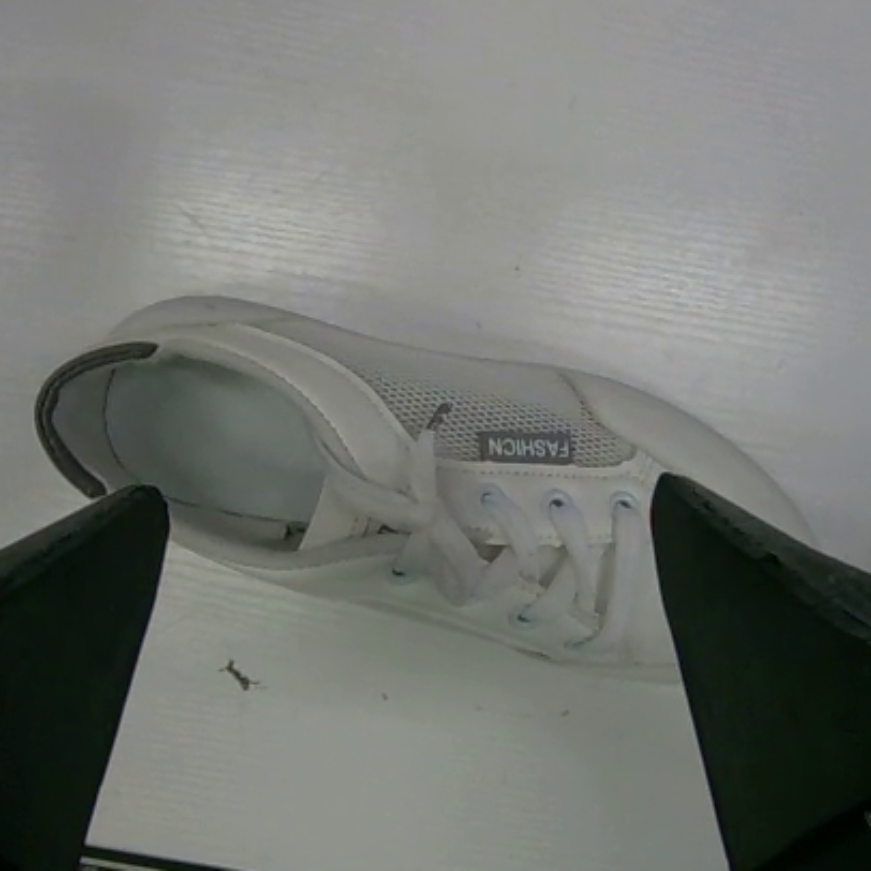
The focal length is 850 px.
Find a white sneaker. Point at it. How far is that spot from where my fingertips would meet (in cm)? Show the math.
Where the fingertips would meet: at (405, 502), depth ≈ 14.9 cm
White sneaker: at (466, 494), depth ≈ 22.2 cm
Ahead = object depth − fingertip depth = 22.2 − 14.9 = 7.3 cm
Right of the fingertips ≈ 1.3 cm
Down from the fingertips ≈ 0.7 cm
Straight-line distance = √(ahead² + right² + down²) = √(7.3² + 1.3² + 0.7²) = 7.4 cm
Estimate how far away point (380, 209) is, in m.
0.286
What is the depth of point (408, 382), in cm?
23.4
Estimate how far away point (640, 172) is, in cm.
28.4
